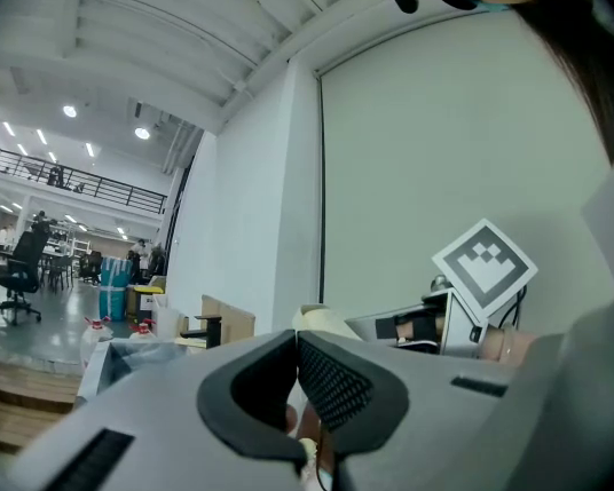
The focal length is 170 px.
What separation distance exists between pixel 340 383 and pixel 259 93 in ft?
6.378

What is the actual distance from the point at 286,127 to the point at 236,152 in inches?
25.04

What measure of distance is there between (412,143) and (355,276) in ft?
1.864

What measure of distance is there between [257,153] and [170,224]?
5597mm

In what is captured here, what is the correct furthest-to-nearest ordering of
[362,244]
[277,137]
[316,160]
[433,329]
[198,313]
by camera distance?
[198,313]
[316,160]
[277,137]
[362,244]
[433,329]

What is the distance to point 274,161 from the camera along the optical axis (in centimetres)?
70.0

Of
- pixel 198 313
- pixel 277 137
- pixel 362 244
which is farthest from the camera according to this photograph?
pixel 198 313

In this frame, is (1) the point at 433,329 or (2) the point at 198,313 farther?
(2) the point at 198,313

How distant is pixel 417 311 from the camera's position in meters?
0.136

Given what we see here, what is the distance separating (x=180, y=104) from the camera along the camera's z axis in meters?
1.199

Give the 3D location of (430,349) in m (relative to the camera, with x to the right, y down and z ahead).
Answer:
(0.108, 0.090, 0.120)

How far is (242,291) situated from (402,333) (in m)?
0.665

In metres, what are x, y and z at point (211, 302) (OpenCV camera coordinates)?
(-0.525, 0.317, 0.844)

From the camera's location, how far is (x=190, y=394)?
4.2cm

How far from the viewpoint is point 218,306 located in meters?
0.775

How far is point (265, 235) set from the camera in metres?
0.640

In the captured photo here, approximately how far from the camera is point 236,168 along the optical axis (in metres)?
1.042

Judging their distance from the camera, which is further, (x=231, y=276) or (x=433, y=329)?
(x=231, y=276)

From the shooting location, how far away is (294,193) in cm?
67.4

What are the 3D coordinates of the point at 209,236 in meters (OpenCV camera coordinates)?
(-0.685, -0.066, 1.102)

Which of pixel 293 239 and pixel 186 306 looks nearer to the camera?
pixel 293 239

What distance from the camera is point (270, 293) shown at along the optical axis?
21.37 inches

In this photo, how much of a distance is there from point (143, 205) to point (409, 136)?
717.8 centimetres
